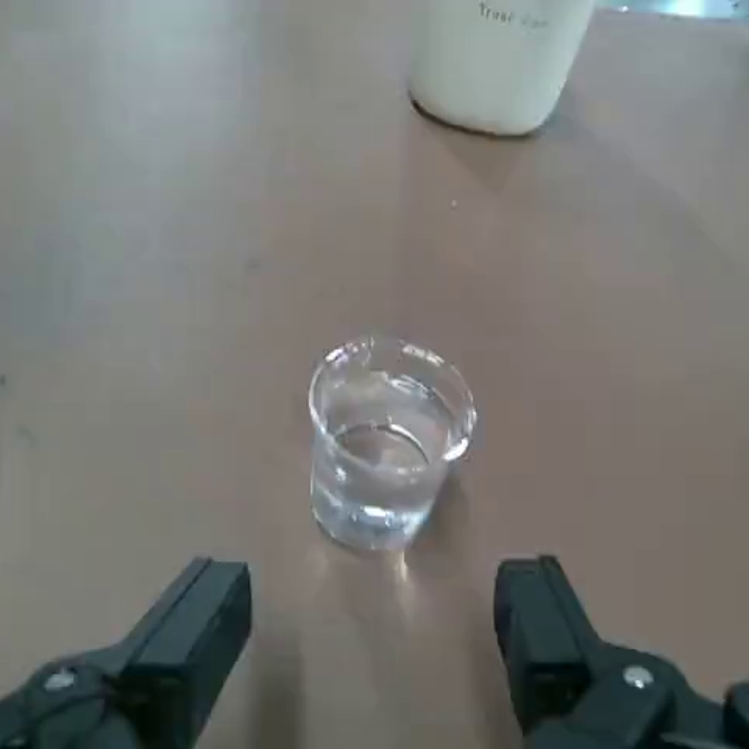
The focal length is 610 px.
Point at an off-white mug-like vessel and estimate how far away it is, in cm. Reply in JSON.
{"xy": [501, 53], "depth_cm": 43.0}
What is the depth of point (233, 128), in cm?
43.2
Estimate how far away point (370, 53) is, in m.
0.55
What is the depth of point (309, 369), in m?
0.31
